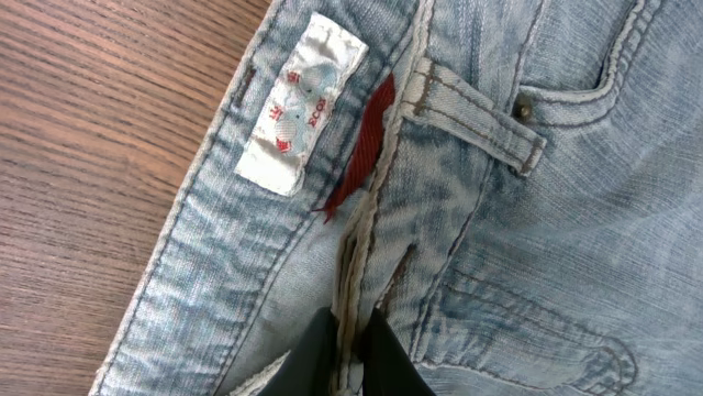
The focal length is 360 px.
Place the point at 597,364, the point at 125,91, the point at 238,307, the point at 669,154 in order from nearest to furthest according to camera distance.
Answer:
1. the point at 125,91
2. the point at 238,307
3. the point at 669,154
4. the point at 597,364

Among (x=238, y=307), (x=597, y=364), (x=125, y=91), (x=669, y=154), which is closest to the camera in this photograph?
(x=125, y=91)

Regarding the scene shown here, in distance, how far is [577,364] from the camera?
0.172 metres

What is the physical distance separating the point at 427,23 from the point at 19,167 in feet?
0.415

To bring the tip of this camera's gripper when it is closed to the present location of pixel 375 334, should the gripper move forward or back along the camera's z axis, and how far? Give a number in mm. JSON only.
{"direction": "back", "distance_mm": 20}

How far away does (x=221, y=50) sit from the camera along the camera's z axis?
0.338 feet

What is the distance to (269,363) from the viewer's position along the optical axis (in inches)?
5.10

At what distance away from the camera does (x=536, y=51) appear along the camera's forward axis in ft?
0.394

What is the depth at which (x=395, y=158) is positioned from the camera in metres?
0.115

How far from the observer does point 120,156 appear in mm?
106

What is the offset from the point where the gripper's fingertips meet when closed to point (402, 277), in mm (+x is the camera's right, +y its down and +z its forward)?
(19, -6, 31)

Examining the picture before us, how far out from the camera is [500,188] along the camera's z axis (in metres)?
0.129

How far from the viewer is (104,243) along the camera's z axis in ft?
0.368

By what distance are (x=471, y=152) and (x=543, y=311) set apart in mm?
84

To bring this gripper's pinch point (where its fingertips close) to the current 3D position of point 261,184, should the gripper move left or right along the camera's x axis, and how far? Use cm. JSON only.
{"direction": "left", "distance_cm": 2.7}

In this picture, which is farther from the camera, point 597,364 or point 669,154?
point 597,364

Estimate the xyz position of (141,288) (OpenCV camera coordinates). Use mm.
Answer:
(-70, 30, 117)

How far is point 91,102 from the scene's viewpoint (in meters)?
0.100

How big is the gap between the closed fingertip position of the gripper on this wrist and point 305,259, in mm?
31

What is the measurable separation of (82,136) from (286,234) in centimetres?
6.5

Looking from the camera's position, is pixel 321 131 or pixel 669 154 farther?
pixel 669 154

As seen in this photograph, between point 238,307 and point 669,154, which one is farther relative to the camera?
point 669,154

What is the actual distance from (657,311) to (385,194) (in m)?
0.166

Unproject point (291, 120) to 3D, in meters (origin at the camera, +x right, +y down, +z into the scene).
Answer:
(-0.018, -0.024, 0.107)

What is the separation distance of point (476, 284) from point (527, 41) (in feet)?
0.291

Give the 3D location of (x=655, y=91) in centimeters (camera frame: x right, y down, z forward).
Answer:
(12.0, -4.2, 14.0)

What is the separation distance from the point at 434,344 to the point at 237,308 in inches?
3.05
